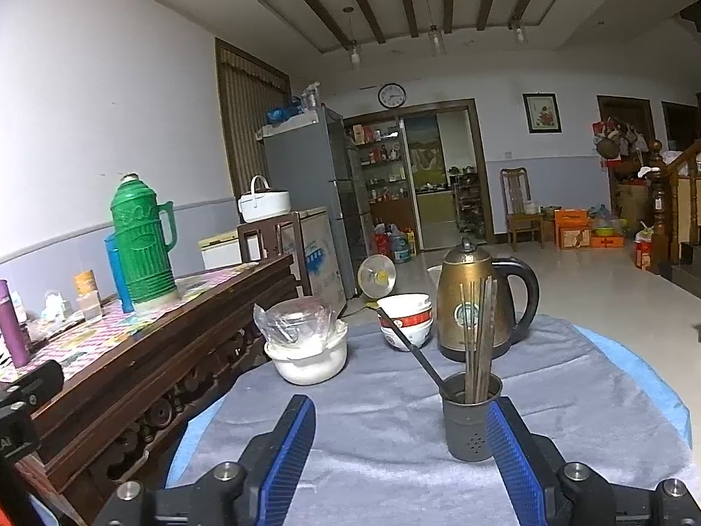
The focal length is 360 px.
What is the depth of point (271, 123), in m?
2.81
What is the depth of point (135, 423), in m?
0.48
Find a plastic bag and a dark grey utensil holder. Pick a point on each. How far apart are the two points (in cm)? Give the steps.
Plastic bag: pixel (308, 348), depth ≈ 66.3 cm
Dark grey utensil holder: pixel (471, 418), depth ≈ 41.1 cm
Gap across the image ≈ 26.6 cm
Depth gap = 66.3 - 41.1 = 25.2 cm
Distance = sqrt(gap across the image^2 + depth gap^2) = sqrt(26.6^2 + 25.2^2) = 36.6 cm
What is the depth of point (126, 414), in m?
0.45
